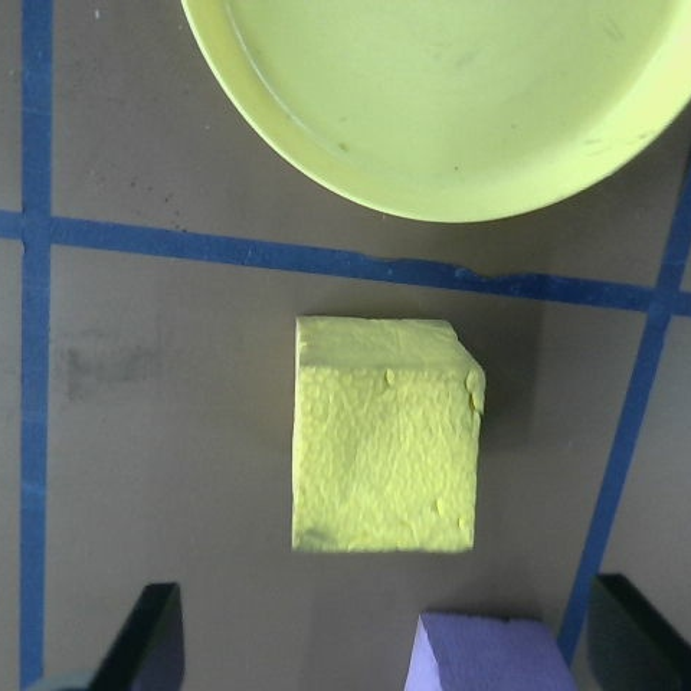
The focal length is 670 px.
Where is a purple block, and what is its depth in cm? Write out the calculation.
Pixel: (462, 654)
Edges: (413, 652), (557, 652)
Apparent size = 557 - 413 = 144 px
Actual size: about 6.0 cm
Distance from the camera = focal length * actual size / apparent size = 670 * 6.0 / 144 = 27.9 cm
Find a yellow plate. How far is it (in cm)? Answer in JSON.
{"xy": [428, 108], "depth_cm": 23.0}
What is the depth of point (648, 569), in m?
0.296
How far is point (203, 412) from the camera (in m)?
0.261
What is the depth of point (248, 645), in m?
0.295
